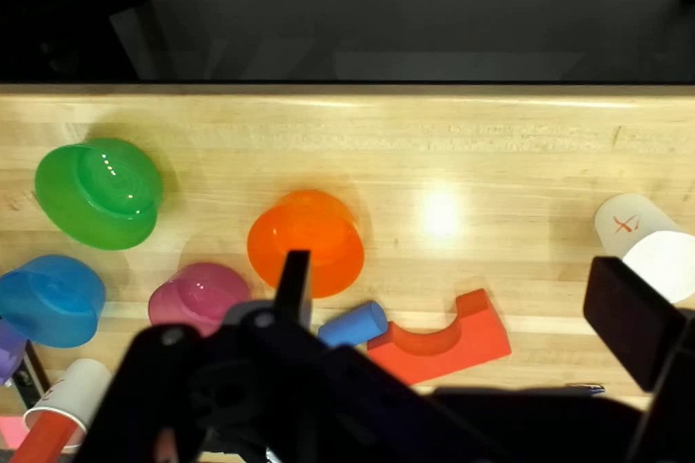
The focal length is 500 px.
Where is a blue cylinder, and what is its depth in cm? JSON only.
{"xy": [354, 324], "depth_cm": 56.9}
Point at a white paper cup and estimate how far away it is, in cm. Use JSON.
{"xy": [630, 219], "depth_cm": 45.6}
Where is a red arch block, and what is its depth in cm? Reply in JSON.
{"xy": [450, 350], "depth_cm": 57.2}
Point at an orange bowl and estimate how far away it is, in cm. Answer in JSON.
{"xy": [306, 239], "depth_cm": 54.4}
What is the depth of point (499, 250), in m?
0.542
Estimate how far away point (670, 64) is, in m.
1.363
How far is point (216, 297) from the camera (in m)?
0.568
